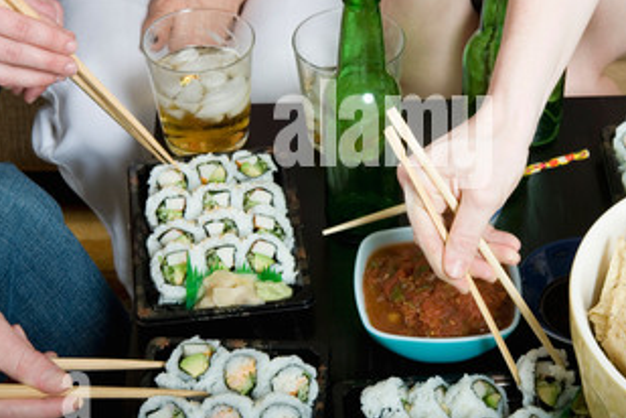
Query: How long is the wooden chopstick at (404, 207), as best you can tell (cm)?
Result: 22.8
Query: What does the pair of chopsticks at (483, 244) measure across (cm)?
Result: 2.8
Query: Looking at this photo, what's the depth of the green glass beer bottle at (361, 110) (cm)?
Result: 126.5
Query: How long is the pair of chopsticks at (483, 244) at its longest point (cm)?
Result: 22.2
